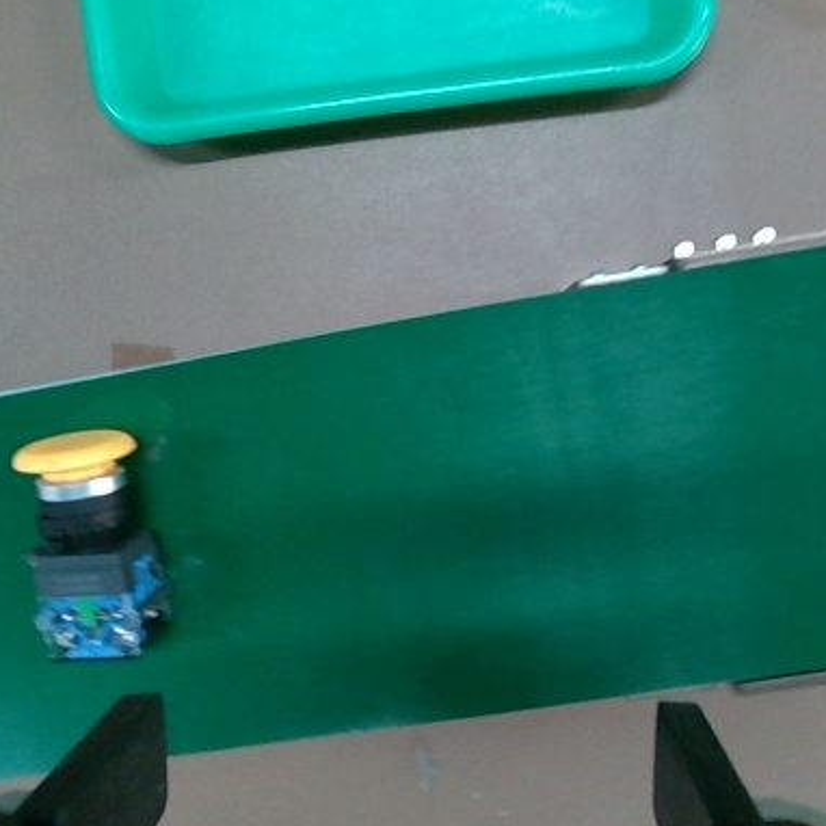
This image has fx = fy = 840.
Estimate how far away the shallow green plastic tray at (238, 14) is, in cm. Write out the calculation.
Actual size: about 25.3 cm
Edges: (83, 19), (712, 19)
Apparent size = 712 - 83 = 629 px
Depth = focal length * actual size / apparent size = 840 * 25.3 / 629 = 33.8 cm
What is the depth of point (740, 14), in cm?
34.4
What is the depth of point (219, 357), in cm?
30.1
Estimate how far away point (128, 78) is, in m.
0.346
